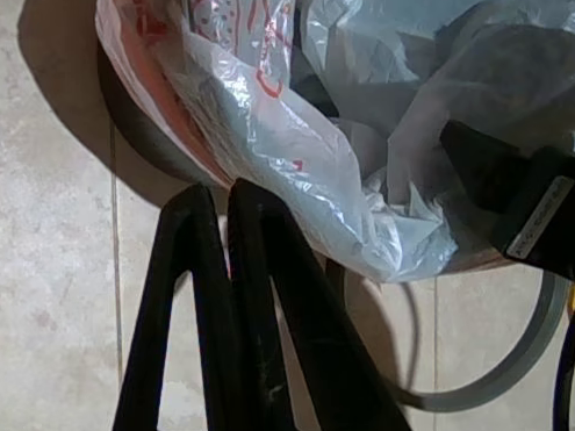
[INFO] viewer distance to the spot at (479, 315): 72.3 centimeters
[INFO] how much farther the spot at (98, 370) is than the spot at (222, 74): 26.3 centimeters
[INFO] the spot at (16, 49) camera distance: 53.9 centimeters
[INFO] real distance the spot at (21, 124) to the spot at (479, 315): 43.8 centimeters
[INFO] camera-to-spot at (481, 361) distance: 72.7 centimeters
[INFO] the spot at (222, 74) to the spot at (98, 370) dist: 34.0 centimeters
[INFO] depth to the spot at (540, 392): 76.2 centimeters
